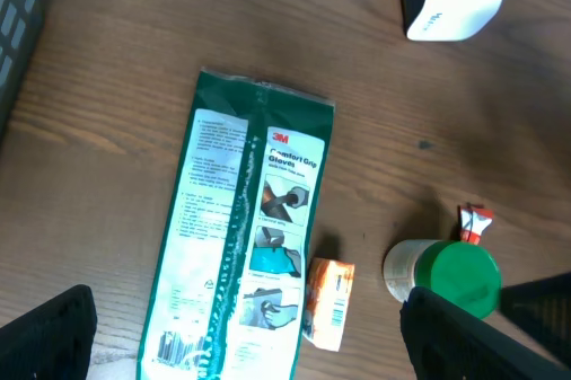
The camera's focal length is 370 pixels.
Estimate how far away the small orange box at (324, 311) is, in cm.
31.6
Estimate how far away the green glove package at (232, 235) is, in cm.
33.6
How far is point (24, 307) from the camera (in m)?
0.33
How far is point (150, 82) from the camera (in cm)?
38.1
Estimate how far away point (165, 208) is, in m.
0.36
